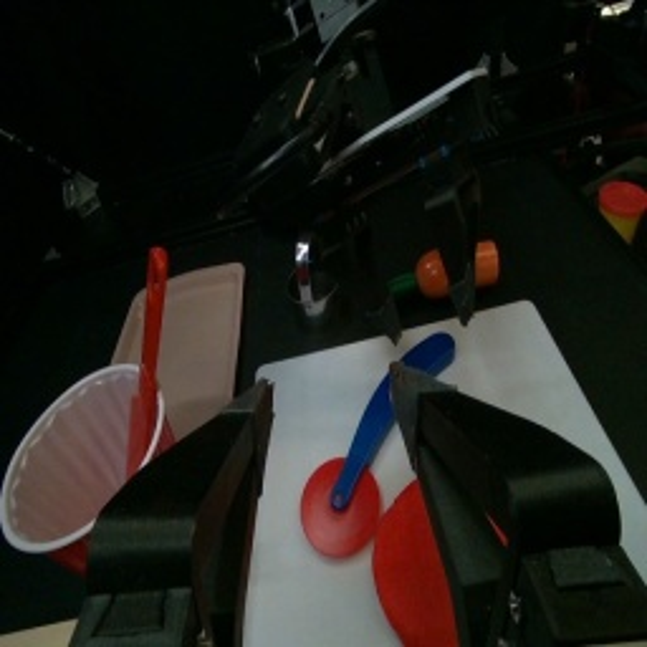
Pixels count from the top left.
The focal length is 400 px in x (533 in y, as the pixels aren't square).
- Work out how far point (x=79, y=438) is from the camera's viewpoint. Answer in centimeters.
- It's about 27.4 centimeters away.
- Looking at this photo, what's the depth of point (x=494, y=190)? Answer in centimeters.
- It's about 50.6 centimeters away.
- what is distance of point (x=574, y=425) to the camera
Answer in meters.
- I'd estimate 0.306 meters.
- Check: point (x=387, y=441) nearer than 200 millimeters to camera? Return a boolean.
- False
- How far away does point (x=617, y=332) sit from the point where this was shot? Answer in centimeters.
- It's roughly 34.9 centimeters from the lens.
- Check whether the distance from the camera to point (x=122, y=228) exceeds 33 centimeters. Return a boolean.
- True
